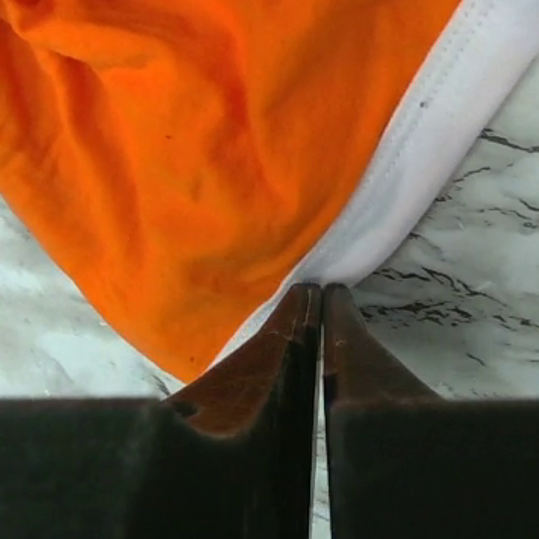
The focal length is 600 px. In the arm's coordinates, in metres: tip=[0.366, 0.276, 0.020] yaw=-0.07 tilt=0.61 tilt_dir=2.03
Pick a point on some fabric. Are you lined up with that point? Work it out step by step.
Fabric: pixel (171, 46)
Where the gripper would land if it went straight down: (323, 298)
Gap right in the picture ≈ -0.026 m
Gap up in the picture ≈ 0.061 m
Picture right, in the arm's axes = (cos(yaw), sin(yaw)) = (cos(-0.07), sin(-0.07)) = (0.998, -0.070)
Picture up, in the arm's axes = (-sin(yaw), cos(yaw)) = (0.070, 0.998)
Move = gap right × picture right + gap up × picture up = -0.026 × (0.998, -0.070) + 0.061 × (0.070, 0.998) = (-0.022, 0.063) m
Goal = tip + move = (0.366, 0.276) + (-0.022, 0.063) = (0.344, 0.339) m
Distance to move = √((-0.022)² + 0.063²) = 0.067 m
Lined up (within 0.02 m)? 0.067 ≥ 0.02, so no
